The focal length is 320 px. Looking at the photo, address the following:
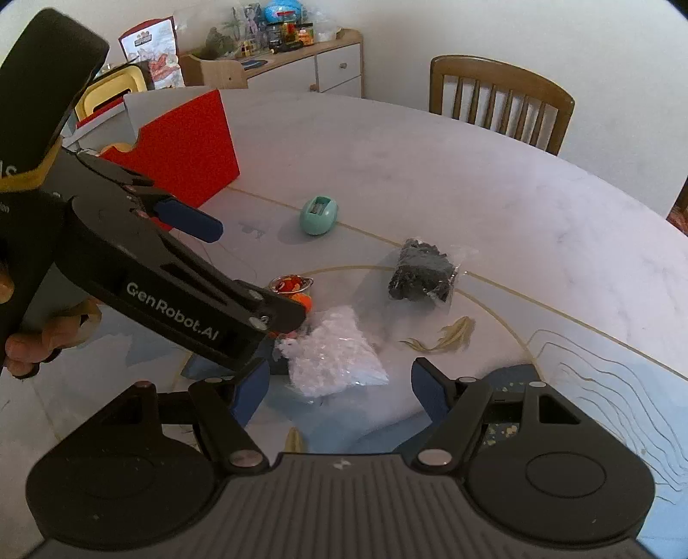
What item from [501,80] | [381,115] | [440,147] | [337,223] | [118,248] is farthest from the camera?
[501,80]

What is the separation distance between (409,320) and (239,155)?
309 mm

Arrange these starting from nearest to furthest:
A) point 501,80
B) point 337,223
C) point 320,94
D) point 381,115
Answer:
point 337,223, point 381,115, point 320,94, point 501,80

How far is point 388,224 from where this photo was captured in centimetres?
27.3

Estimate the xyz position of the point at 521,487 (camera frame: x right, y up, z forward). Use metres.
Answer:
(0.033, -0.036, 0.043)

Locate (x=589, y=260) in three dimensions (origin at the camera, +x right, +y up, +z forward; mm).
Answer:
(236, 26, 238)

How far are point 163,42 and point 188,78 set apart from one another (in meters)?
0.159

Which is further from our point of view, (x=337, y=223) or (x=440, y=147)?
(x=440, y=147)

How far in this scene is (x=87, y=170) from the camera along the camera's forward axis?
0.114 meters

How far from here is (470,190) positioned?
30.3 cm

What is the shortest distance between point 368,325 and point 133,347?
0.580 feet

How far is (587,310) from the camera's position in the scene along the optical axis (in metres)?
0.205

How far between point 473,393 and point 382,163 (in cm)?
30.8

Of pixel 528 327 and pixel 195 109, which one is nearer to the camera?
pixel 528 327

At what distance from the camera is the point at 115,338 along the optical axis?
0.695 ft

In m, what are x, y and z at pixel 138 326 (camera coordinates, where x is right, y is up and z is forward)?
(-0.160, -0.031, 0.218)

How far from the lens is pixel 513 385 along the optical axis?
178 millimetres

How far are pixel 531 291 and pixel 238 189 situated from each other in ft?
0.979

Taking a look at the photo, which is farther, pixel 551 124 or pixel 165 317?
pixel 551 124

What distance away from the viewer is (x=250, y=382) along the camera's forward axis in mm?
104

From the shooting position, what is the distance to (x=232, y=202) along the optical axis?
31.0cm

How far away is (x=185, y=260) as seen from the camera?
114mm

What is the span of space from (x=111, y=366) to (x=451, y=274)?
0.860 feet
